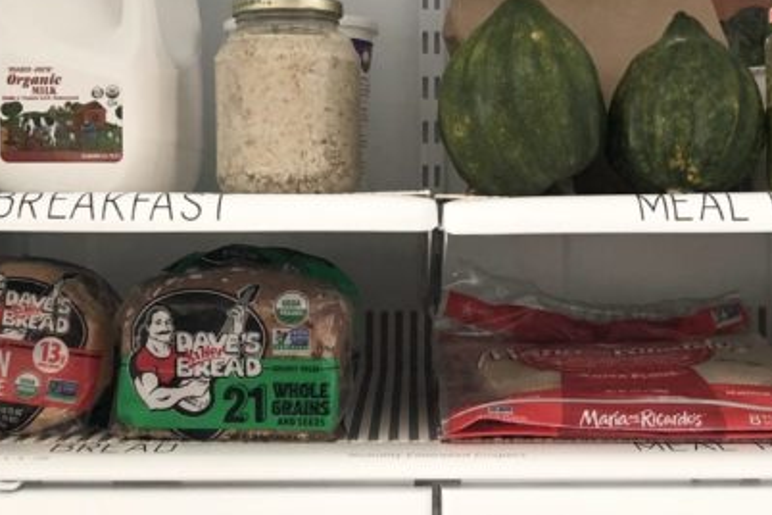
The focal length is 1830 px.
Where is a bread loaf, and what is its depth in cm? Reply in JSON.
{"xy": [237, 346], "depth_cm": 134.3}
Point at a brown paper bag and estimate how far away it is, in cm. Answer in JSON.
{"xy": [590, 10], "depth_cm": 150.1}
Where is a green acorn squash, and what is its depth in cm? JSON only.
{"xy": [521, 102], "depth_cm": 131.4}
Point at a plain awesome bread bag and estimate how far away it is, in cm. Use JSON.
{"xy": [20, 344], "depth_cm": 134.8}
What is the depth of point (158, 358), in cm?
134.3
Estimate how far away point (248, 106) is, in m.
1.318
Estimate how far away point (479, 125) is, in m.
1.321
